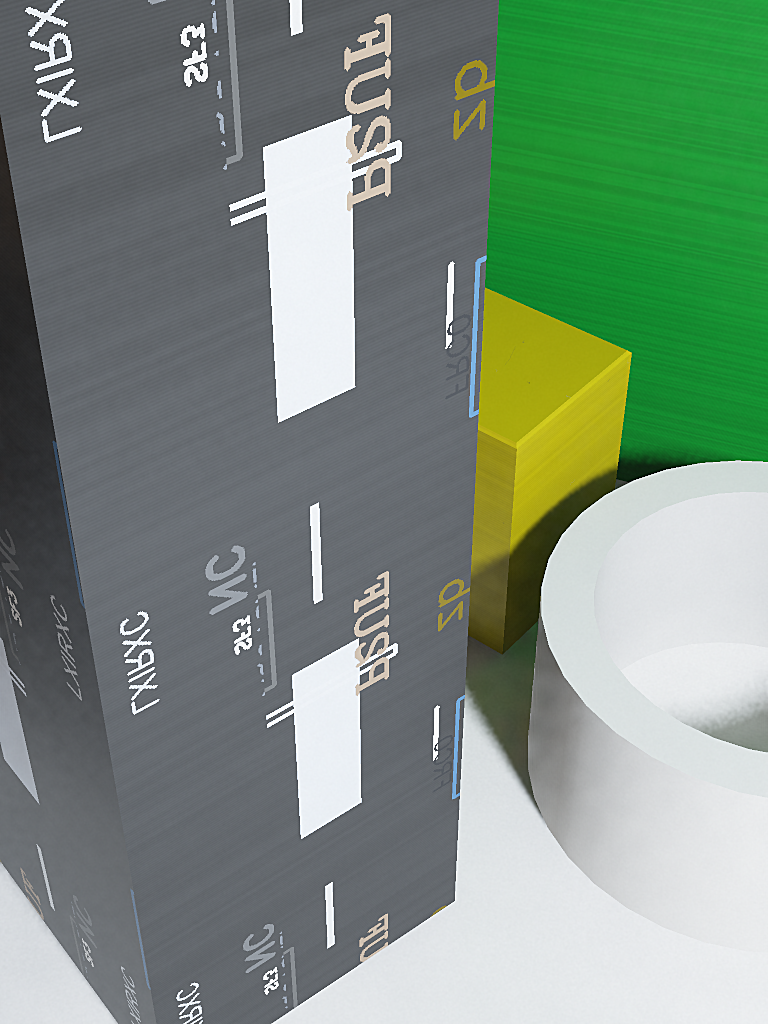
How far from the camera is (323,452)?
0.233m

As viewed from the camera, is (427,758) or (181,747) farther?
(427,758)

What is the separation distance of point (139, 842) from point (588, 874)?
120mm

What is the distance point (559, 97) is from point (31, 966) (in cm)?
22.2

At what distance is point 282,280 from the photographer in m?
0.210

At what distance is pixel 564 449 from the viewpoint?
36.6 centimetres

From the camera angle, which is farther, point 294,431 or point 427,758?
point 427,758

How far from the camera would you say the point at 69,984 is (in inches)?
12.69

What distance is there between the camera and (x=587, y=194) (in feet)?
1.269

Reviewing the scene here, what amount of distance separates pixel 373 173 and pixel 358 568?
6.8 cm

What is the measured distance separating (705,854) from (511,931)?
4.5cm

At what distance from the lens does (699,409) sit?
0.413 metres

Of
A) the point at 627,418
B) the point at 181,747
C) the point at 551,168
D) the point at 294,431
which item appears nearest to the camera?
the point at 294,431

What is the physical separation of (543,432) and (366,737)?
0.324ft

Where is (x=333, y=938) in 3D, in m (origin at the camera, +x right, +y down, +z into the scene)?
(-0.010, 0.082, 0.312)

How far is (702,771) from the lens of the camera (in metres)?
0.301

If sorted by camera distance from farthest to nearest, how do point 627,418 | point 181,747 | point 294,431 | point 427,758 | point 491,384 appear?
1. point 627,418
2. point 491,384
3. point 427,758
4. point 181,747
5. point 294,431

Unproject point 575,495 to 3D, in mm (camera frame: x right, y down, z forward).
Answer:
(45, -4, 382)

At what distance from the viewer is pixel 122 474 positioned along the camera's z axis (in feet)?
0.690

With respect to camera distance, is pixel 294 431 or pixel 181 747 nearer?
pixel 294 431

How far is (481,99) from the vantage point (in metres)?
0.215

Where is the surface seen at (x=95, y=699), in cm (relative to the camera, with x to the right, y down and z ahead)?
(-4.1, 2.7, 23.4)

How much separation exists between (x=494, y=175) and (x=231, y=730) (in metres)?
0.187
